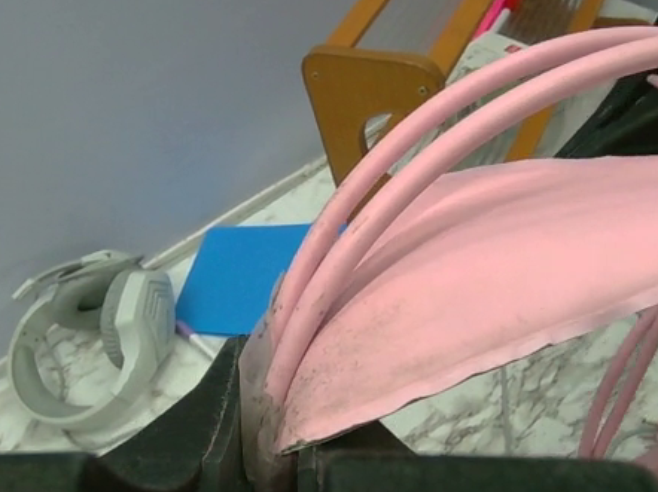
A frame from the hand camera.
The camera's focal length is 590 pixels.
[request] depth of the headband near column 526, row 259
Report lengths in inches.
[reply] About 3.7in
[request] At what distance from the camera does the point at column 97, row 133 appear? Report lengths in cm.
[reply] About 62.6cm
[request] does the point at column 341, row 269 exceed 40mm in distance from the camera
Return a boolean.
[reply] True
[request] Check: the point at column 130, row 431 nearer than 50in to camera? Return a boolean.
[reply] True
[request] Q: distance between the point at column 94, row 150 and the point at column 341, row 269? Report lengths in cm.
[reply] About 61.0cm
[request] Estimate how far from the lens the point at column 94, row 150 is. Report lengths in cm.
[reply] About 63.7cm
